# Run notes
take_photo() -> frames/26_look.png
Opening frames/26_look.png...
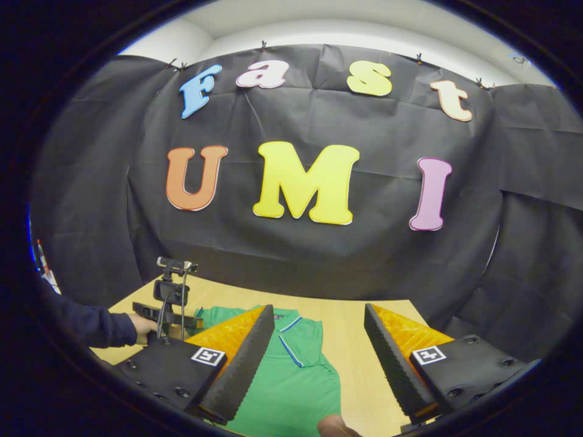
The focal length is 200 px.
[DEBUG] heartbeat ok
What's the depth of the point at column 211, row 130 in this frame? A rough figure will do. About 70cm from the camera.
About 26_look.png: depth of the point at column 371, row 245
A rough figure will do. The depth is 65cm.
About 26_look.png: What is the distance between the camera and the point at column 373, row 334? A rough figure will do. I'd say 10cm.
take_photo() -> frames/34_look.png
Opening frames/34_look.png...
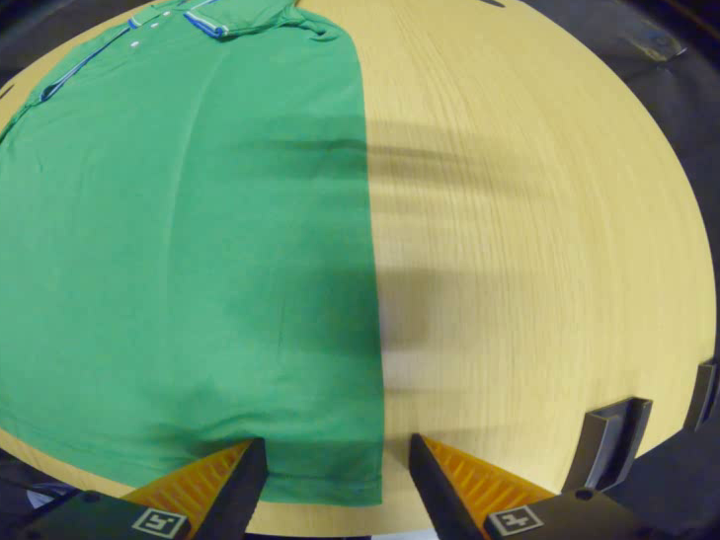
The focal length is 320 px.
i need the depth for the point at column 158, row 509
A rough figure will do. Depth: 5cm.
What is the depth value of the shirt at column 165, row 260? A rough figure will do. Looks like 12cm.
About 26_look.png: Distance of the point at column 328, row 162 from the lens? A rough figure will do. Close to 66cm.
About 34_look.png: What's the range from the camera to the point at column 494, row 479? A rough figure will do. I'd say 8cm.
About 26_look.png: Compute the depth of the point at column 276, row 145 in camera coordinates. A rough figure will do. Its depth is about 68cm.
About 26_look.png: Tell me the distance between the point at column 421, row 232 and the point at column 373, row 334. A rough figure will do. About 67cm apart.
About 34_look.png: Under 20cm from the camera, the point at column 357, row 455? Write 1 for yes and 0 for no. 1
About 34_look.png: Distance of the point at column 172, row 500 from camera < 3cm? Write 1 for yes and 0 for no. 0
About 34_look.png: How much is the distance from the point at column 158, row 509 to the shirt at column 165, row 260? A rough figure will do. Looks like 12cm.
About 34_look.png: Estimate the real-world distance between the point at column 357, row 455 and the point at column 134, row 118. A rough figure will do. Approximately 24cm.
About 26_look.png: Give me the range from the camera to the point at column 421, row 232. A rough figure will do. Close to 61cm.
